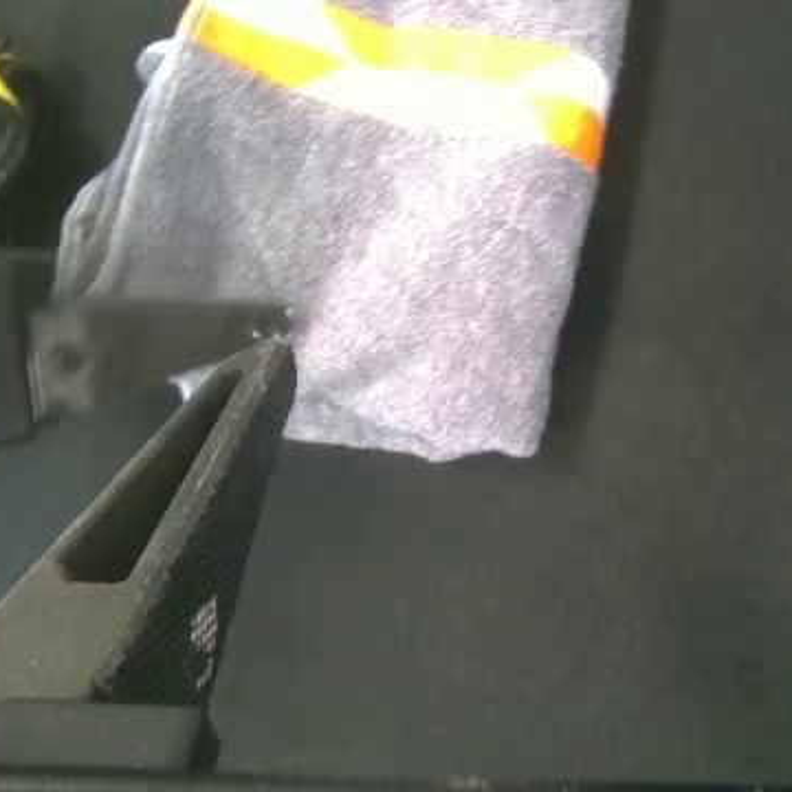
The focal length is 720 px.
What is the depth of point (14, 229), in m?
0.325
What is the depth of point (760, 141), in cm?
25.7
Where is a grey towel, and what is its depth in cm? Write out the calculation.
Position in the image: (394, 223)
Opposite edges: (131, 126), (553, 354)
Span in pixels = √((553 − 131)² + (354 − 126)²) = 480 px
Actual span ≈ 16.3 cm
Distance from the camera = focal length × actual span ÷ span in pixels = 720 × 16.3 ÷ 480 = 24.4 cm
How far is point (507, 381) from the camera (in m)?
0.252
